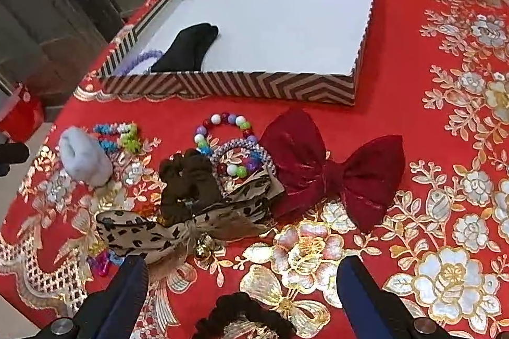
is the dark brown scrunchie located at 192,190 thinner than 1.9 centimetres across
Answer yes or no. -> no
Which one is closer up, the black scrunchie located at 233,308 or the dark brown scrunchie located at 192,190? -> the black scrunchie
Depth estimate for the leopard-print bow located at 244,213, please. Use cm. No need to be exact. Don't use digits. -> twenty-two centimetres
How much is the distance from the leopard-print bow located at 244,213 to the dark brown scrunchie located at 192,190? Use cm. No need to be exact. Don't use digits. -> five centimetres
